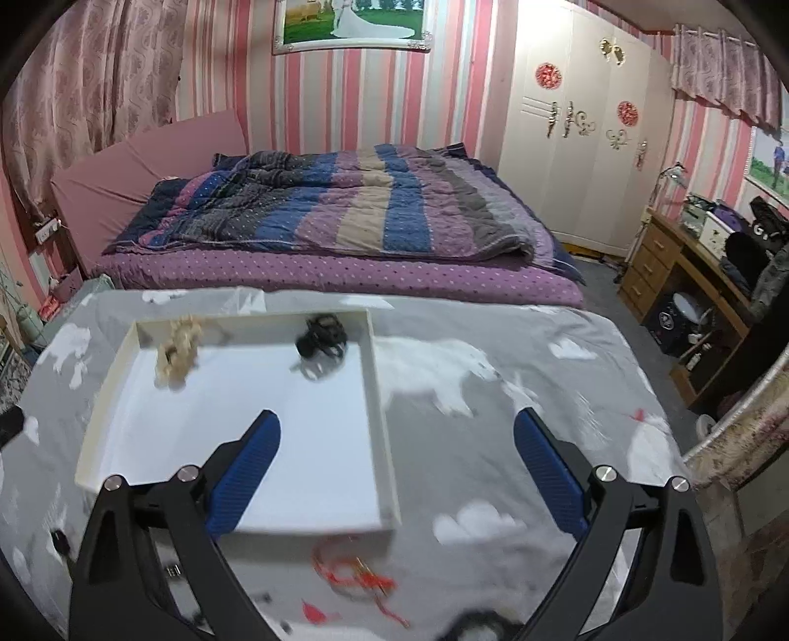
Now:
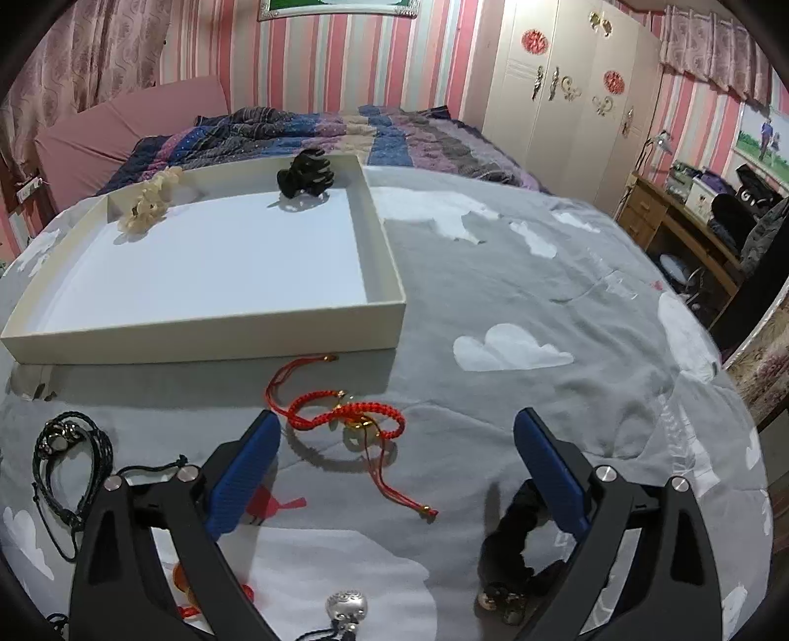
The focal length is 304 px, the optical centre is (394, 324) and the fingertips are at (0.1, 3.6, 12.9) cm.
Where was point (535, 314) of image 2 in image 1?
[504, 489]
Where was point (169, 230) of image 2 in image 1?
[203, 386]
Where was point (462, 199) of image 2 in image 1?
[464, 351]
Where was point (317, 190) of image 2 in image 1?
[333, 356]
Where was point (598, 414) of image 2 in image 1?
[531, 566]
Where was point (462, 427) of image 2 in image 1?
[433, 582]
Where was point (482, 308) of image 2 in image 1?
[462, 490]
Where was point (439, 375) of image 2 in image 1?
[423, 548]
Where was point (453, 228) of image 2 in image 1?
[451, 398]
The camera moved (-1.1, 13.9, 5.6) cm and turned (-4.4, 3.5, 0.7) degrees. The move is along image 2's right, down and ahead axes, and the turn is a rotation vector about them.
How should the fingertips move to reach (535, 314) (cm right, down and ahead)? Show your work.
Same point in image 1: (504, 489)
Lens distortion: too large to triangulate
Depth ≈ 19.8 cm
Right of the camera ≈ 9.9 cm
Down from the camera ≈ -0.7 cm
From the fingertips = (right, down, depth) - fingertips = (9.9, -0.7, 19.8) - (0.1, 3.6, 12.9) = (9.8, -4.3, 6.9) cm
Would the fingertips close on that exact spot? no
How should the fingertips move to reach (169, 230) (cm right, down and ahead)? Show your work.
Same point in image 1: (203, 386)
Lens distortion: too large to triangulate
Depth ≈ 22.3 cm
Right of the camera ≈ -21.7 cm
Down from the camera ≈ -9.1 cm
From the fingertips = (right, down, depth) - fingertips = (-21.7, -9.1, 22.3) - (0.1, 3.6, 12.9) = (-21.8, -12.7, 9.4) cm
Would the fingertips close on that exact spot? no
